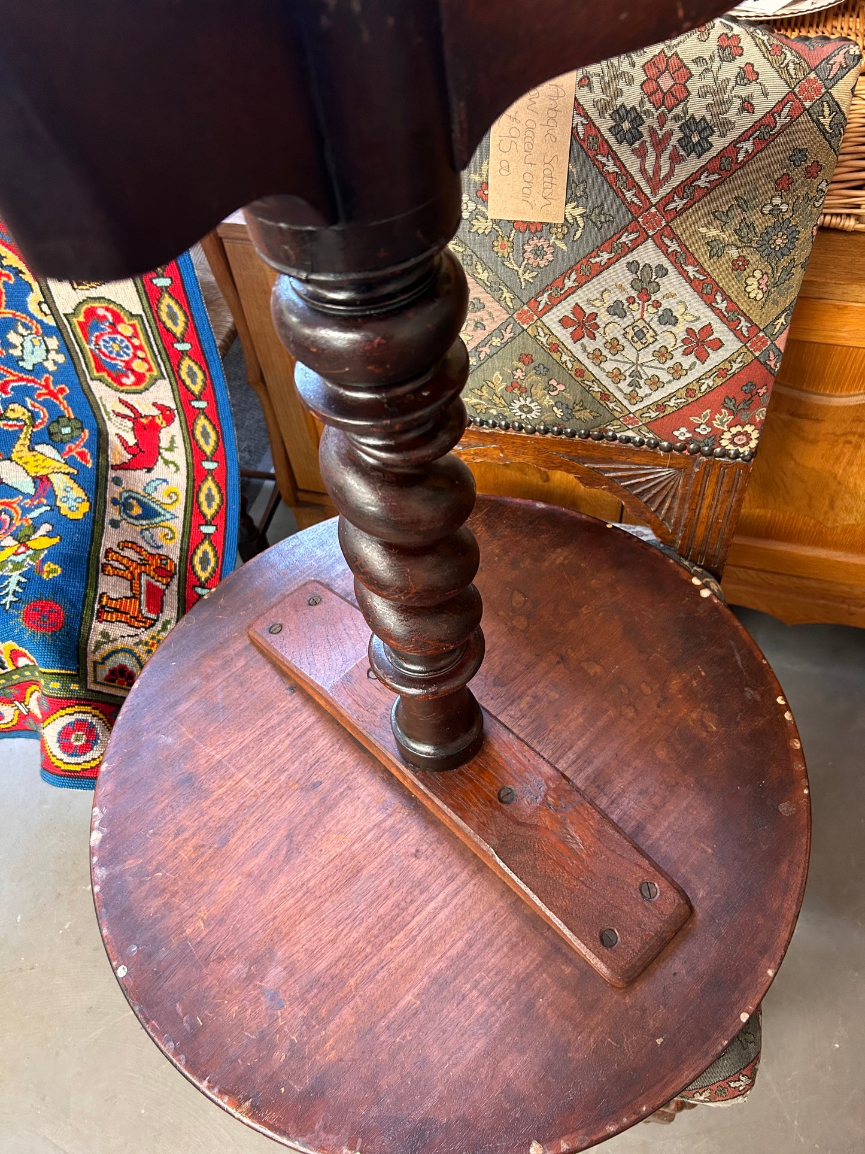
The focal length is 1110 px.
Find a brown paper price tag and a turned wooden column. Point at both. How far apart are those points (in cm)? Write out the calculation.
Brown paper price tag: pixel (533, 155), depth ≈ 86.8 cm
Turned wooden column: pixel (398, 480), depth ≈ 63.8 cm
Gap across the image ≈ 29.2 cm
Depth gap = 86.8 - 63.8 = 23.0 cm
Total distance = sqrt(gap across the image^2 + depth gap^2) = sqrt(29.2^2 + 23.0^2) = 37.2 cm
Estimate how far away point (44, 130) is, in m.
0.459
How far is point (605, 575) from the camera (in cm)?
103.4
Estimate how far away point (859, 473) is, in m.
1.205
